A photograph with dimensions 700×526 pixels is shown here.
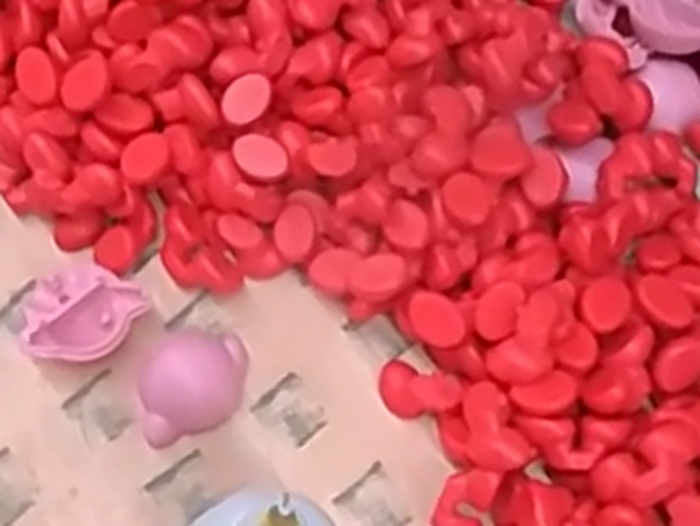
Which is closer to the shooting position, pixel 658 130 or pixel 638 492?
pixel 638 492

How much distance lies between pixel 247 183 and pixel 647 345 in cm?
12.3

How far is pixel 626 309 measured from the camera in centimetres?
34.5

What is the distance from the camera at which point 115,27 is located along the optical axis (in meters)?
0.353

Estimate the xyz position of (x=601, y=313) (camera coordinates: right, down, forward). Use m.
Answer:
(0.070, 0.014, 0.344)

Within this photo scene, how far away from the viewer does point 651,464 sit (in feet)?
1.061

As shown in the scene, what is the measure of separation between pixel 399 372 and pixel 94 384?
8.9 centimetres

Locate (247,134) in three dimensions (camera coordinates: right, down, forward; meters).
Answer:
(-0.030, -0.037, 0.349)

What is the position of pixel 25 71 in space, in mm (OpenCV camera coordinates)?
(-97, -58, 355)

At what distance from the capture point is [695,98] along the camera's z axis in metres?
0.381

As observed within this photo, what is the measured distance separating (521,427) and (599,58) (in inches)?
4.70

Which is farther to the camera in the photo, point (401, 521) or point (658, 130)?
point (658, 130)

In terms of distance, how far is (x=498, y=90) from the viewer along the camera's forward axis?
0.368 m

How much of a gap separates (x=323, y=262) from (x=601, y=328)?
8.2 cm

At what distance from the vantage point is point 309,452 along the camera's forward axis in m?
0.346

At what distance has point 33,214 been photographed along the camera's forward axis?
1.202 feet

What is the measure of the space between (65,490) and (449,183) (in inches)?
5.52

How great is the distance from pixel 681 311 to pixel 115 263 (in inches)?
6.45

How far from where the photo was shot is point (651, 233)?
379mm

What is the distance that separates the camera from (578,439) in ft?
1.089

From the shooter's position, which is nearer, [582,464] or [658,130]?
[582,464]
